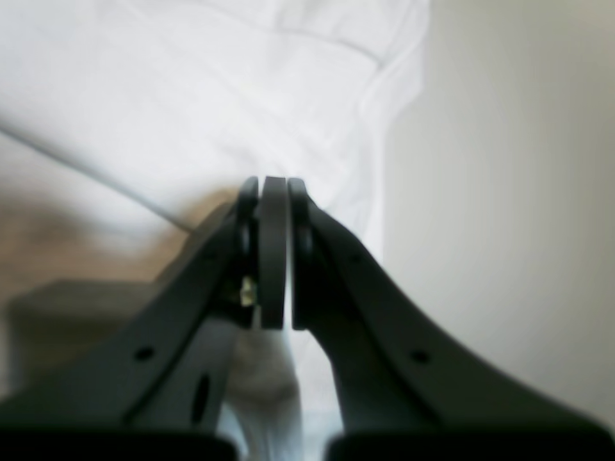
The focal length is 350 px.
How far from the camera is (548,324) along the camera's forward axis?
235 mm

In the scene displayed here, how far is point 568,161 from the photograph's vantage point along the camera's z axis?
0.773ft

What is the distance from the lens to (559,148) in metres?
0.23

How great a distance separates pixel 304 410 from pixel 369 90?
0.15 m

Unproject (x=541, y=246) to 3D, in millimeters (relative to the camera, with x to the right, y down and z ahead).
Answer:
(144, 10, 228)

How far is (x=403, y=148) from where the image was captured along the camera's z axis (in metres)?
0.18

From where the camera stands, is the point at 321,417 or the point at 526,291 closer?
the point at 321,417

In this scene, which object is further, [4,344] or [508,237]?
[508,237]

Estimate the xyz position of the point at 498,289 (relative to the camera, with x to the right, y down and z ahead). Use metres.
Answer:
(0.110, 0.034, 0.213)

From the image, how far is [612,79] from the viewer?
252 mm

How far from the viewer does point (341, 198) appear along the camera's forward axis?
162mm

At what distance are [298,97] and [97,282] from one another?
0.11 meters

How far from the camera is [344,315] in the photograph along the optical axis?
2.94 inches

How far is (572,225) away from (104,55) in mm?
278

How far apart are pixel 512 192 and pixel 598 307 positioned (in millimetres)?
120

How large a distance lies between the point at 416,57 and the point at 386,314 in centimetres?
15.5

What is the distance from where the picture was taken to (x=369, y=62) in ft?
0.54

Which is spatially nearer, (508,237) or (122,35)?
(122,35)

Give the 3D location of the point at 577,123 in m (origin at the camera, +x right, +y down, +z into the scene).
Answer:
(0.173, -0.069, 0.238)

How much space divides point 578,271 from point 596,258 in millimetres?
21

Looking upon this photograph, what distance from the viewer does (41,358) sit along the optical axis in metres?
0.11

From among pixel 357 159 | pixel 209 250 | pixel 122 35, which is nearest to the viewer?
pixel 209 250

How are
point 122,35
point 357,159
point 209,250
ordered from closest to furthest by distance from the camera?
point 209,250 → point 122,35 → point 357,159
